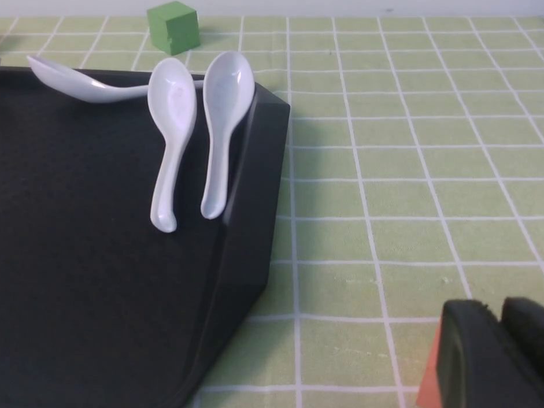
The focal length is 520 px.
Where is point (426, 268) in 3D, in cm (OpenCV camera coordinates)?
(9.3, 3.9, 31.6)

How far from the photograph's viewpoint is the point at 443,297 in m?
0.300

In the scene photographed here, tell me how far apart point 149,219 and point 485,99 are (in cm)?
30.9

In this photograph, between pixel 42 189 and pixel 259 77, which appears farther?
pixel 259 77

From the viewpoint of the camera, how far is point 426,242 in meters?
0.333

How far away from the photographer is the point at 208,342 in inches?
10.09

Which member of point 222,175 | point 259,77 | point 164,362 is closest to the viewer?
point 164,362

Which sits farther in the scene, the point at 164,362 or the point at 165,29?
the point at 165,29

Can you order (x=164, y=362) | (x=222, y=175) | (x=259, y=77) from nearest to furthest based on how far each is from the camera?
(x=164, y=362), (x=222, y=175), (x=259, y=77)

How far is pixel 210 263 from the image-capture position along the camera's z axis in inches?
12.26

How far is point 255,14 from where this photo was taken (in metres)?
0.595

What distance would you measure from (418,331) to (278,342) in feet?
0.248

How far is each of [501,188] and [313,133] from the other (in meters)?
0.147

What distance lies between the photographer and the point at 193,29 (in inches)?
20.49

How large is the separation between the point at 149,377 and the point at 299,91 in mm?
300

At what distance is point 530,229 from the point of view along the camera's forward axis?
341 mm

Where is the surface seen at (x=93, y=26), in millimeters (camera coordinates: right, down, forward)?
(-193, -192, 569)

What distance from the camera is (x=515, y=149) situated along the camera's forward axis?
1.328ft

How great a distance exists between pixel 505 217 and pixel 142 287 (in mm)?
238

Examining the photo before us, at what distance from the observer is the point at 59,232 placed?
1.084 ft

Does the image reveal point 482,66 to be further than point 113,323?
Yes

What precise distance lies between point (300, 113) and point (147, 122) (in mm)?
128

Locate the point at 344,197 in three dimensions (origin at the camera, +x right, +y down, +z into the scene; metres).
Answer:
(0.051, -0.004, 0.365)
